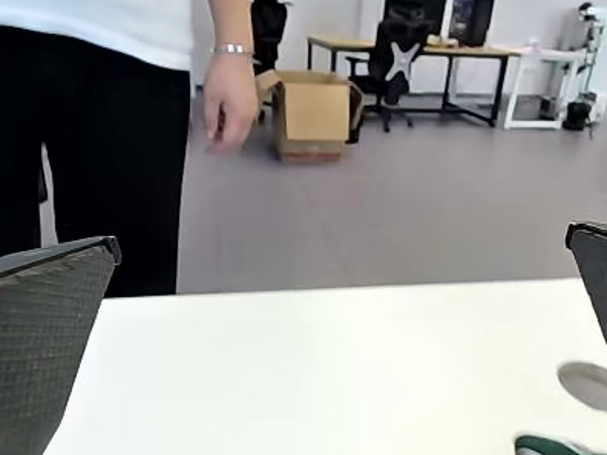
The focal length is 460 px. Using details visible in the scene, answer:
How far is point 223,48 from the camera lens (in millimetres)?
681

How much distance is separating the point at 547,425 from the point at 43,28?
2.015 ft

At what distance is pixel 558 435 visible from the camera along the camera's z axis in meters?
0.336

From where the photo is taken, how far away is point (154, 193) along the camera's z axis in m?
0.690

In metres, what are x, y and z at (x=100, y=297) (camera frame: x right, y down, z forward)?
(-0.041, 0.014, 0.094)

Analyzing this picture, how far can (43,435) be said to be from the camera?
75 mm

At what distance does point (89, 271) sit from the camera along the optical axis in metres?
0.089

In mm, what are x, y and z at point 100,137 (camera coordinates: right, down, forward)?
(-267, -119, 614)

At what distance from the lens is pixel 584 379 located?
39.8 centimetres

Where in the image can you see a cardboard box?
(319, 115)

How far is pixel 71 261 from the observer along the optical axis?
8.3cm

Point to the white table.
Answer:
(310, 399)

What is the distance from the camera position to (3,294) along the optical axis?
0.066 meters

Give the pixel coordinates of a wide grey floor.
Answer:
(448, 192)
